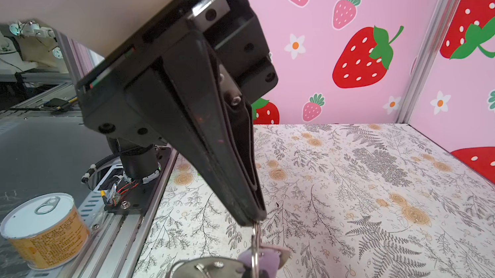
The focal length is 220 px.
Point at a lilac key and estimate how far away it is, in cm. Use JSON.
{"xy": [269, 256], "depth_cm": 9.8}
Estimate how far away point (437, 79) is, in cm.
67.1
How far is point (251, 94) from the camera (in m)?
0.151
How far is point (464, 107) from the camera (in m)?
0.596
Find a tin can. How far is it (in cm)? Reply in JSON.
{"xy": [44, 227], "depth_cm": 28.0}
